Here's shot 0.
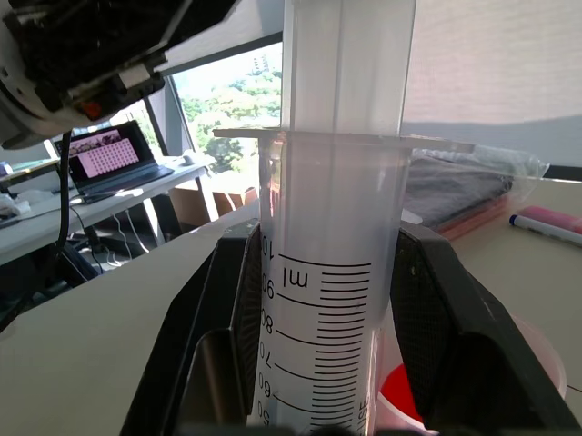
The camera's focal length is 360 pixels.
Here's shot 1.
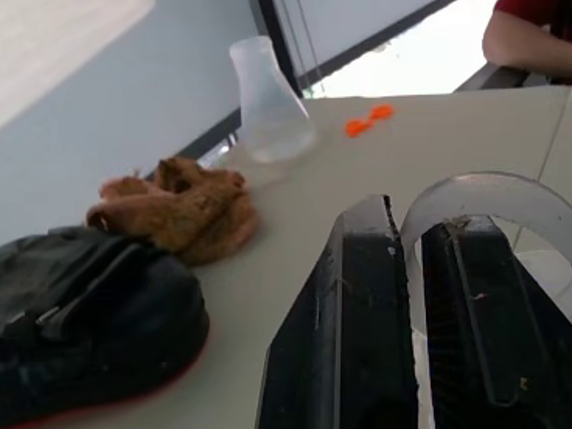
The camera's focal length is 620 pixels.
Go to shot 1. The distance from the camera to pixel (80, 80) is 33 inches.
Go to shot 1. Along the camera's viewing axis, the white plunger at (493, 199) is 3 inches out.
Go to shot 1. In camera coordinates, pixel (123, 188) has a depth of 23 inches.
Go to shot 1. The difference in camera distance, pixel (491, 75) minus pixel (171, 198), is 21 inches.
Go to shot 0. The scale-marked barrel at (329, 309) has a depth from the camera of 3 inches.
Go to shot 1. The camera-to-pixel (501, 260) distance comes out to 3 inches.
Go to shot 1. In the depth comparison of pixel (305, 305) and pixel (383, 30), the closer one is pixel (305, 305).
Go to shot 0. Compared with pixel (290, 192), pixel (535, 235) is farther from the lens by 15 inches.
